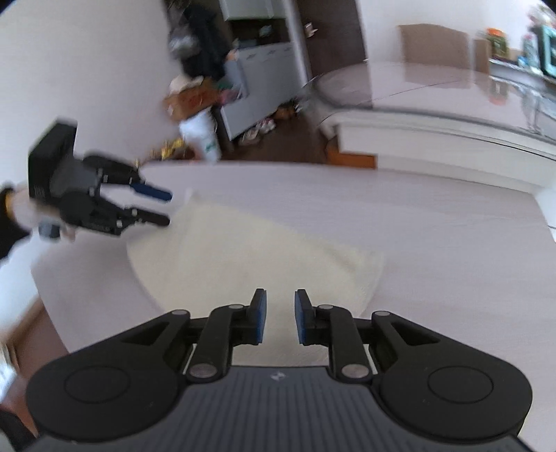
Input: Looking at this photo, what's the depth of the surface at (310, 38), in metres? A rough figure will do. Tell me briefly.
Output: Its depth is about 2.5 meters.
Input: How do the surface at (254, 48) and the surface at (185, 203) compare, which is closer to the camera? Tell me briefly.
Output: The surface at (185, 203) is nearer the lens.
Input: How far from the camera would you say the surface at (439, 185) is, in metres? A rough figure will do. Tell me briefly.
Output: Roughly 0.3 meters from the viewpoint.
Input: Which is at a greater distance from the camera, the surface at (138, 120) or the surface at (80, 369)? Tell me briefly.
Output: The surface at (138, 120) is the more distant one.
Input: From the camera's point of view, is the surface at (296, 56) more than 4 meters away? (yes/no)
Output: No.
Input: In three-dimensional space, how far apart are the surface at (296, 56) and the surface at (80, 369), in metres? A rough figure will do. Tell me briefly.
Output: Straight line: 3.5 meters.
